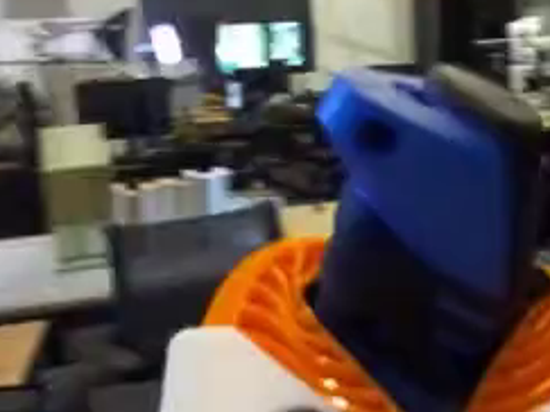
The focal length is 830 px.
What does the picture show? A blurry view of a cluttered workspace with a dark chair, desks and lit screens, with a blue and black object and ridged orange parts close to the camera.
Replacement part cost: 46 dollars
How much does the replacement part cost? The replacement part costs 46 dollars.
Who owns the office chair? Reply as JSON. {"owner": null, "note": "can't tell from the photo"}
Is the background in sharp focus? No, it's blurry.
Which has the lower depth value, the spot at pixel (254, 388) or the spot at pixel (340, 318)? spot at pixel (254, 388)
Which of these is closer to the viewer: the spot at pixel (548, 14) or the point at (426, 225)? point at (426, 225)
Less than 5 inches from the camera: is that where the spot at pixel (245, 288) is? No.
